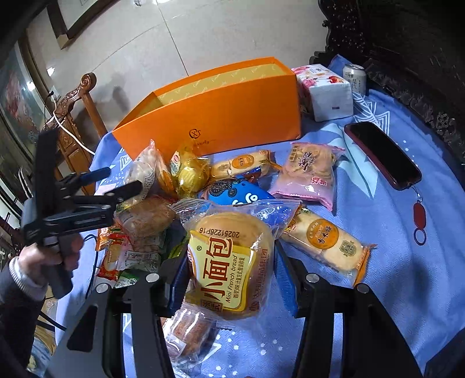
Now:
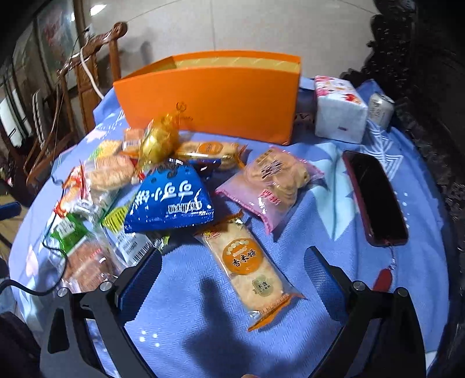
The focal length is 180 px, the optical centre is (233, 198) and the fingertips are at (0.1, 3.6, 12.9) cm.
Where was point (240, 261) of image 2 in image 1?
[323, 238]
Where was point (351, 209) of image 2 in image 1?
[372, 170]
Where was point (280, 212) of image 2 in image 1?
[330, 190]
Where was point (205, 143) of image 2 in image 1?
[235, 158]
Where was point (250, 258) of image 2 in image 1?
[329, 233]
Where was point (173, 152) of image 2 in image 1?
[210, 176]
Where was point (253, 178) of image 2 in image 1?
[295, 172]
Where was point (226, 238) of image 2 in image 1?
[302, 226]
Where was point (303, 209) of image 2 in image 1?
[341, 183]
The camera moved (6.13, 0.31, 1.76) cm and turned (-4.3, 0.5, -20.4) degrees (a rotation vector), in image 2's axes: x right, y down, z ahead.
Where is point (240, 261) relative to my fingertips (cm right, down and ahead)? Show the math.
In image 1: (323, 238)
Lens distortion: too large to triangulate
Depth by eye ≈ 13.8 cm
Right of the camera ≈ 0.5 cm
Down from the camera ≈ 5.1 cm
Offset = (right, down, depth) − fingertips = (0.5, 5.1, 13.8) − (0.1, 3.6, 12.9) = (0.4, 1.5, 0.9) cm
Between the fingers? maybe
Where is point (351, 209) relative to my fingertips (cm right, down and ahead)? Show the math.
In image 1: (372, 170)
Lens distortion: too large to triangulate
Depth by eye ≈ 17.8 cm
Right of the camera ≈ 13.8 cm
Down from the camera ≈ 1.4 cm
Offset = (right, down, depth) − fingertips = (13.8, 1.4, 17.8) − (0.1, 3.6, 12.9) = (13.7, -2.2, 4.9) cm
Between the fingers? no
